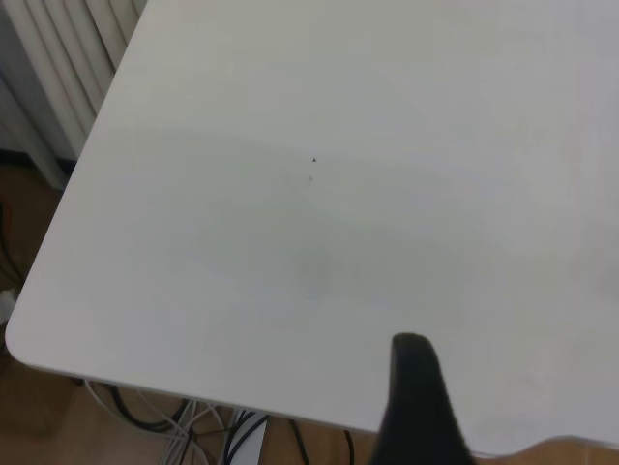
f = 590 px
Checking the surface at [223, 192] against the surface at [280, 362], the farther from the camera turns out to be the surface at [223, 192].
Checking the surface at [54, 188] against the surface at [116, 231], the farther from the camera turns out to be the surface at [54, 188].
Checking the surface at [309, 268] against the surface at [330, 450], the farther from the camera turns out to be the surface at [330, 450].
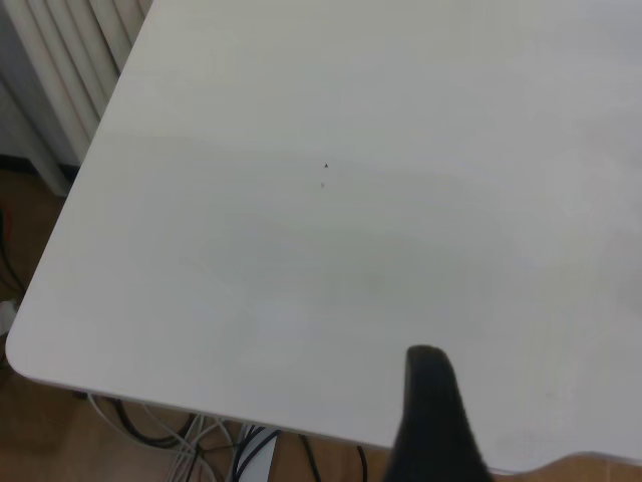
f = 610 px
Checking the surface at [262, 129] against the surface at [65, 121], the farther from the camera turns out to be the surface at [65, 121].
